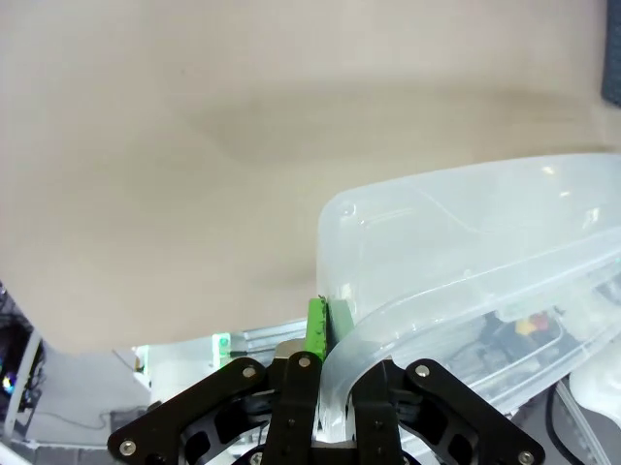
Query: Which is closer: the spot at pixel (483, 33), the spot at pixel (128, 419)?
Result: the spot at pixel (483, 33)
Query: From the camera, how far is the spot at pixel (101, 396)?
Result: approx. 187.3 cm
Query: Please determine how far apart the spot at pixel (151, 242) and the spot at pixel (101, 396) are.
Result: approx. 220.3 cm
Query: distance from camera to the spot at pixel (597, 119)?
Result: approx. 37.9 cm
Query: Tell me how far it is between the spot at pixel (483, 33) and the spot at pixel (597, 119).
Result: approx. 26.7 cm
Query: Please tell me the depth of the spot at pixel (151, 242) as seen from the camera.
Result: approx. 36.1 cm
Query: Range to the spot at pixel (258, 238)?
Result: approx. 38.6 cm
Query: What's the distance to the spot at pixel (304, 189) from the camera position?
Result: approx. 36.2 cm
